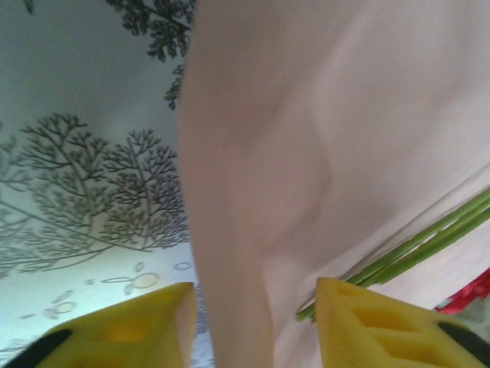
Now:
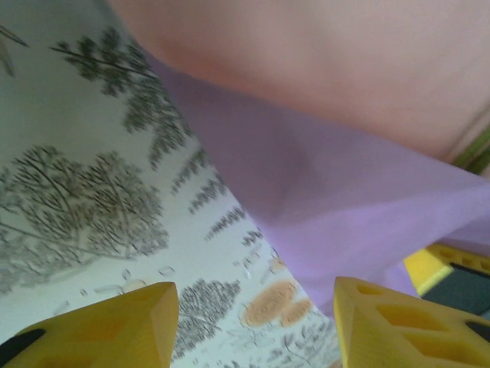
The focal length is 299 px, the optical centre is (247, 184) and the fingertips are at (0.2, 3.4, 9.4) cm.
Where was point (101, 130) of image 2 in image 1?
[138, 102]
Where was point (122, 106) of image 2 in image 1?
[171, 77]
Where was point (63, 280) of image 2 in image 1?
[68, 269]
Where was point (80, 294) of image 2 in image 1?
[86, 285]
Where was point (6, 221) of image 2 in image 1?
[8, 200]
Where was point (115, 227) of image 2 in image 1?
[136, 217]
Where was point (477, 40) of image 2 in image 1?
out of view
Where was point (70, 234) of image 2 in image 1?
[82, 221]
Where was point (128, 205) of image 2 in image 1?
[154, 194]
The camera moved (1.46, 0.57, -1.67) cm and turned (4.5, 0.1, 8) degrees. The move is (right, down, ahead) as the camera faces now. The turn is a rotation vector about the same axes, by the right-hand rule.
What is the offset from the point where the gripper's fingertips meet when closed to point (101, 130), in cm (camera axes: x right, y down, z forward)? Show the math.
Match in image 1: (138, 102)
Lens distortion: small
Corrected for the turn = (138, 102) rotated by (-4.5, -0.1, -8) degrees = (131, 142)
Disparity in x = 131 - 101 = 30 px
Pixels from centre = 131 - 247 = -116 px
Depth = (focal length * move right - pixels from centre * move ahead) / disparity = (299 * 1.46 - (-116) * (-1.67)) / 30 = (436.54 - 193.72) / 30 = 242.82 / 30 = 8.1 cm
Right of the camera = (x - centre x) * depth / focal length = (101 - 247) * 8.1 / 299 = -4.0 cm
Down from the camera = (y - centre y) * depth / focal length = (130 - 184) * 8.1 / 299 = -1.5 cm
Offset = (right, down, depth) - fingertips = (-4.0, -1.5, 8.1) - (0.2, 3.4, 9.4) = (-4.2, -4.9, -1.3) cm
Would the fingertips close on that exact spot? no
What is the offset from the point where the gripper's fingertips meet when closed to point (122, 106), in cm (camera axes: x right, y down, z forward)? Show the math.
Match in image 1: (171, 77)
Lens distortion: small
Corrected for the turn = (171, 77) rotated by (-4.5, -0.1, -8) degrees = (160, 114)
Disparity in x = 160 - 122 = 38 px
Pixels from centre = 160 - 247 = -87 px
Depth = (focal length * move right - pixels from centre * move ahead) / disparity = (299 * 1.46 - (-87) * (-1.67)) / 38 = (436.54 - 145.29) / 38 = 291.25 / 38 = 7.7 cm
Right of the camera = (x - centre x) * depth / focal length = (122 - 247) * 7.7 / 299 = -3.2 cm
Down from the camera = (y - centre y) * depth / focal length = (106 - 184) * 7.7 / 299 = -2.0 cm
Offset = (right, down, depth) - fingertips = (-3.2, -2.0, 7.7) - (0.2, 3.4, 9.4) = (-3.4, -5.4, -1.7) cm
Would the fingertips close on that exact spot? no
